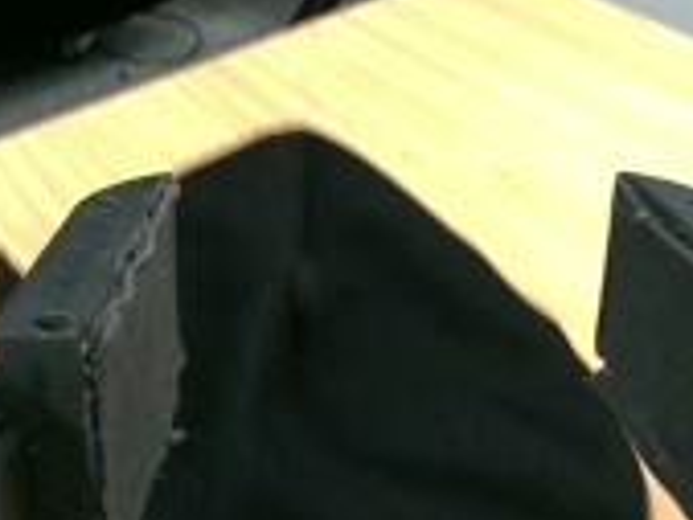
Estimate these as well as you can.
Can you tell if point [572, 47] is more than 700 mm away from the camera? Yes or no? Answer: no
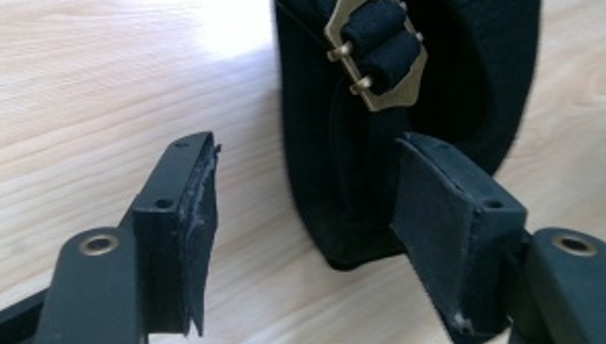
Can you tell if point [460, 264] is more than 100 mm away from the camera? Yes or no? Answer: no
